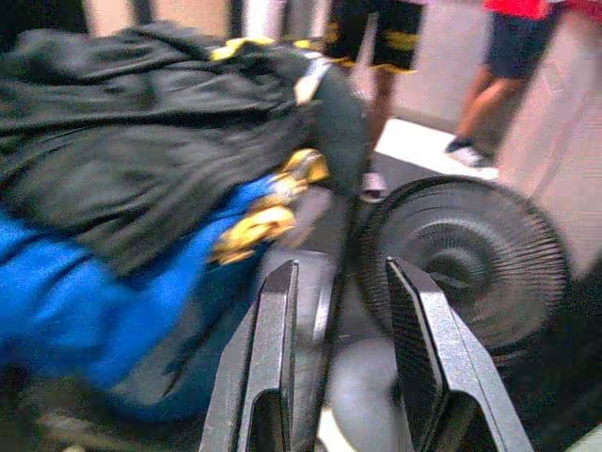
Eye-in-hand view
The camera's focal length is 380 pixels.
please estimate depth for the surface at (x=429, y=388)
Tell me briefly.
Measured from the camera, the surface at (x=429, y=388) is 7.2 centimetres away.
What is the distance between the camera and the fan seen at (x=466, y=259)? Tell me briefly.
The estimated depth of the fan seen at (x=466, y=259) from the camera is 57.0 centimetres.
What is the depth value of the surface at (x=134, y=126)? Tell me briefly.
The surface at (x=134, y=126) is at a depth of 26.8 centimetres.
